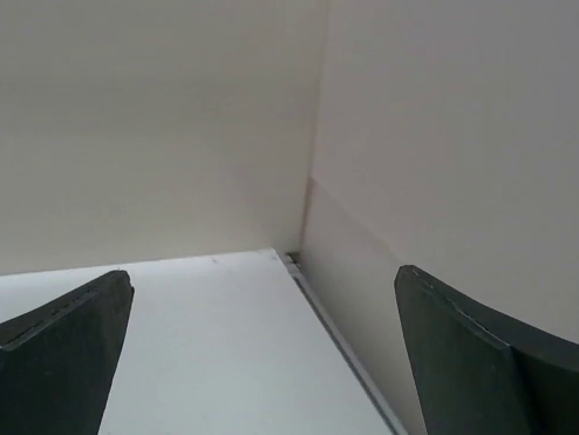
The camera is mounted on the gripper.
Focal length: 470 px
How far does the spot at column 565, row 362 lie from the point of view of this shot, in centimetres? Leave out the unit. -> 7.1
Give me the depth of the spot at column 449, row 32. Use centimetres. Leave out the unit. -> 44.6
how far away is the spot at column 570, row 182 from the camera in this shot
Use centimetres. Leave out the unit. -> 33.9
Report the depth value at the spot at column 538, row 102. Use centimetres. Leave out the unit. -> 36.1
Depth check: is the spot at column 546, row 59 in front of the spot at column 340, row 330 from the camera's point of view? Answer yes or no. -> yes
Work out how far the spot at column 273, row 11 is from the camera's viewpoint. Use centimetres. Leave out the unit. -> 64.8
